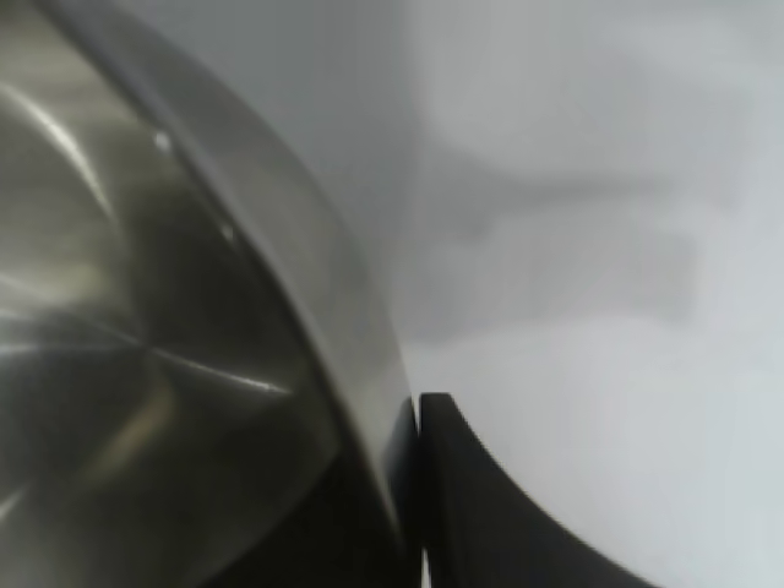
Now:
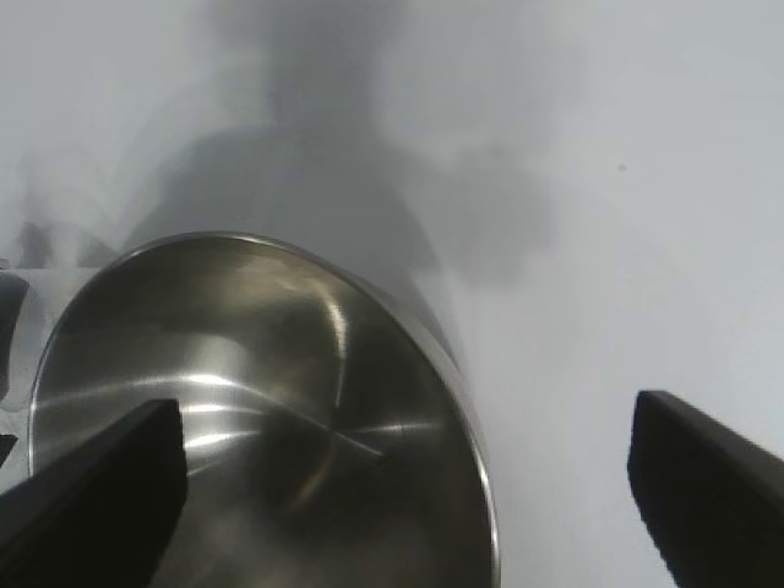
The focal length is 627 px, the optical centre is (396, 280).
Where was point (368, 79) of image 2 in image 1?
out of view
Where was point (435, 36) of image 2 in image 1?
out of view
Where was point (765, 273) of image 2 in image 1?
out of view
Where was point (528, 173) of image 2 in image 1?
out of view
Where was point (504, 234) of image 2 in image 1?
[571, 20]
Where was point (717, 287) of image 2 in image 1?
out of view
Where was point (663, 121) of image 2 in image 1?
out of view
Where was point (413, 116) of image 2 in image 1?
out of view
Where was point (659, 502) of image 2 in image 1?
on the gripper
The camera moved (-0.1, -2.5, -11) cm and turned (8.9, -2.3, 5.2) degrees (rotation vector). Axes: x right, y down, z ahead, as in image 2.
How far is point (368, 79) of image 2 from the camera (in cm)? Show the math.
Same point in image 1: out of view, so can't triangulate
Depth ≈ 29.6 cm
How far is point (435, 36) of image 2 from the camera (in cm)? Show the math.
Same point in image 1: out of view, so can't triangulate
Depth ≈ 28.6 cm
